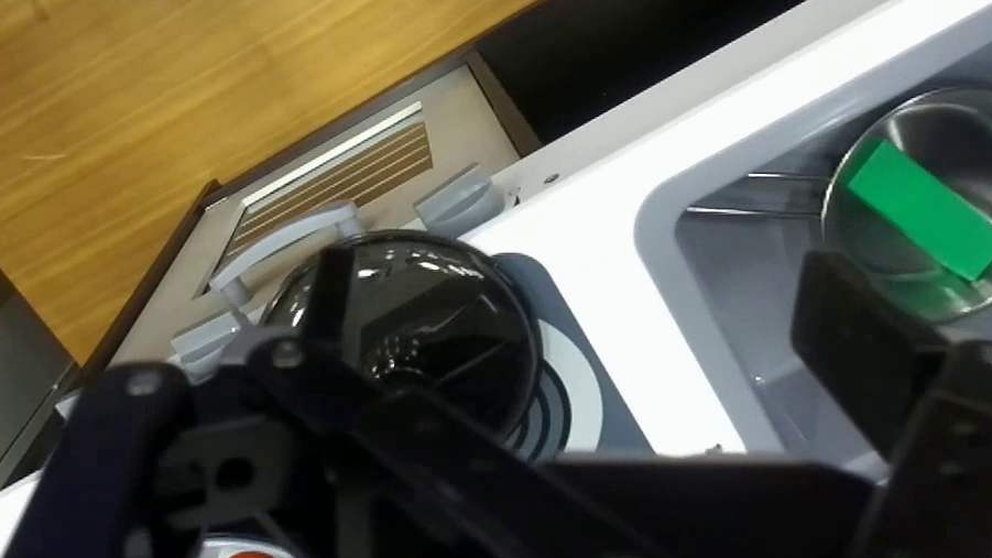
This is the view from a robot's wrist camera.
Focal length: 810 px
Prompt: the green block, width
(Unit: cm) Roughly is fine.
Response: 3

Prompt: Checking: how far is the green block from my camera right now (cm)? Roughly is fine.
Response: 39

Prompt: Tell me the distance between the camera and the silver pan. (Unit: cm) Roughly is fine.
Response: 40

